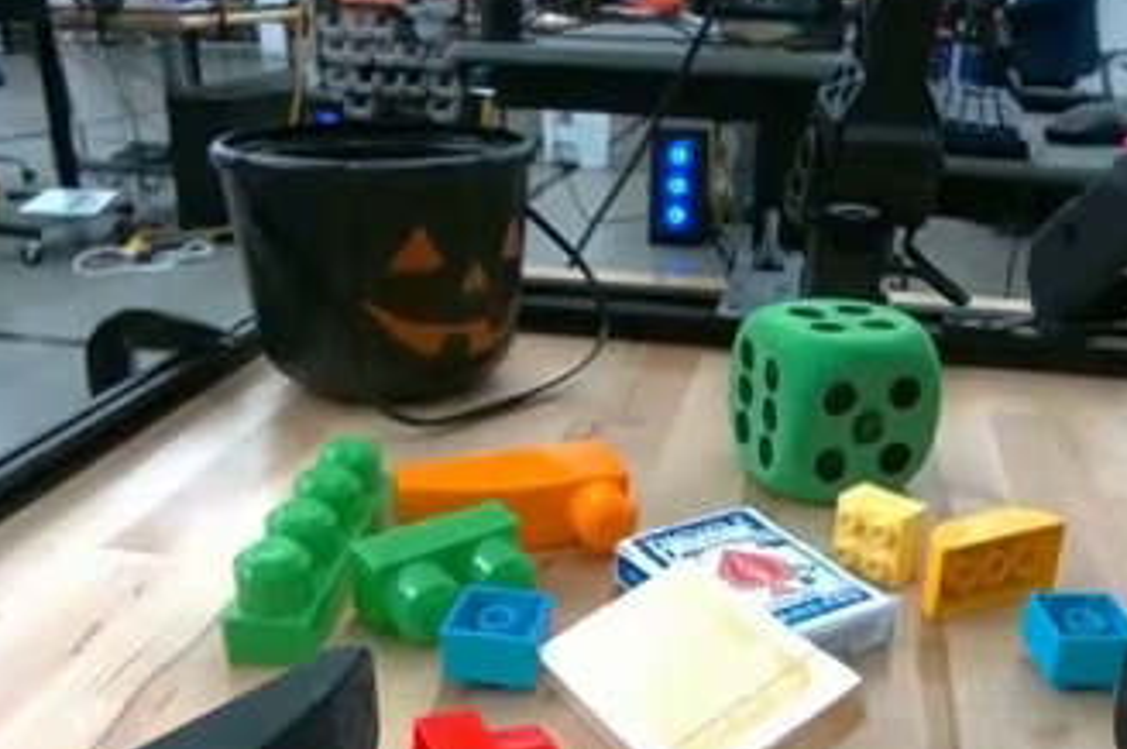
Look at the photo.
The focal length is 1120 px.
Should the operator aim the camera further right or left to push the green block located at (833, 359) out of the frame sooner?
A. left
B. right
A
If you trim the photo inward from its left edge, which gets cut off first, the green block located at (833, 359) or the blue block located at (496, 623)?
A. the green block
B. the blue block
B
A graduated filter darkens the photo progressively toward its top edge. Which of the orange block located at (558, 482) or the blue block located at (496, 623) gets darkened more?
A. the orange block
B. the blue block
A
